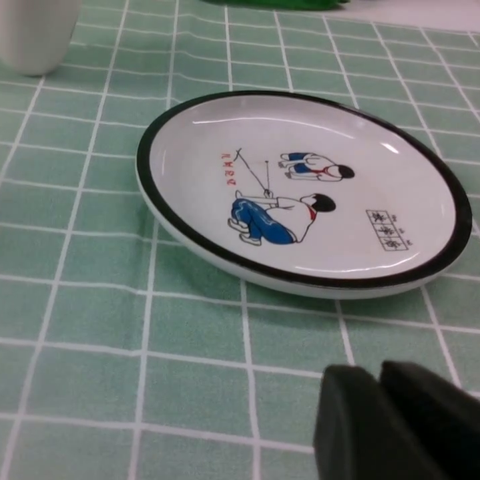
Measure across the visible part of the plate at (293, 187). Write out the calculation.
Physical size: about 18.9 cm
Edges: (141, 141), (463, 248)
Size in the image = sqrt((463 - 141)^2 + (248 - 141)^2) = 339 px
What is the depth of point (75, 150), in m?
0.396
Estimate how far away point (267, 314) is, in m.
0.305
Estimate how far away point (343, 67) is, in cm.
52.4
